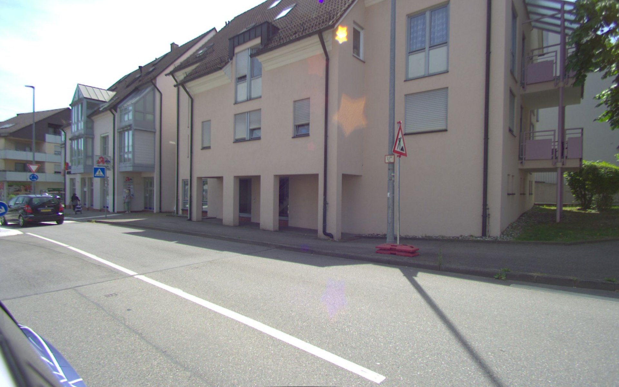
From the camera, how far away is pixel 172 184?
24319mm

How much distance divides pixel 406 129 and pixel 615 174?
29.0 ft

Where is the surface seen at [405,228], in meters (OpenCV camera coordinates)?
(3.52, 1.24, 11.26)

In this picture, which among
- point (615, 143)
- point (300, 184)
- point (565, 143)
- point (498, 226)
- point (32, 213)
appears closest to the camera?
point (498, 226)

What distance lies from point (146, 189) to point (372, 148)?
20.0 metres

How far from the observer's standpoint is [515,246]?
767 centimetres

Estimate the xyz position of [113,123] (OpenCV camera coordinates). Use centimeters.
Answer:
(-1402, -492, 2362)

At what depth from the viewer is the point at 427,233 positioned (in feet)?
34.9

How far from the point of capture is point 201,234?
10965mm

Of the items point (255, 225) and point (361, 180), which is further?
point (255, 225)

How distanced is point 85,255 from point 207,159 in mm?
8626

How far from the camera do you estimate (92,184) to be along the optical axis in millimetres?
27276

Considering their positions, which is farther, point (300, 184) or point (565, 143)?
point (300, 184)

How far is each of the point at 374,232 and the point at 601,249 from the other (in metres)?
6.11

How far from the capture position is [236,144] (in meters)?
14.4

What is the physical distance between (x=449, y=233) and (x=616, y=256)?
416cm

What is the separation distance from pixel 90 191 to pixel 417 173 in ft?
91.8

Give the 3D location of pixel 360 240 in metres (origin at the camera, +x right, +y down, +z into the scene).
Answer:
(1.69, 1.42, 9.72)

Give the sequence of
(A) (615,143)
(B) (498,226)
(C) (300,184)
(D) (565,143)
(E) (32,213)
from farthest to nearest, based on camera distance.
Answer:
(A) (615,143) → (E) (32,213) → (C) (300,184) → (D) (565,143) → (B) (498,226)

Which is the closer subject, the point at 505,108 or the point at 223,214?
the point at 505,108

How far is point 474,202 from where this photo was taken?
385 inches

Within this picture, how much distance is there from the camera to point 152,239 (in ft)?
32.7

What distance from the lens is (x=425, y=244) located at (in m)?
8.45
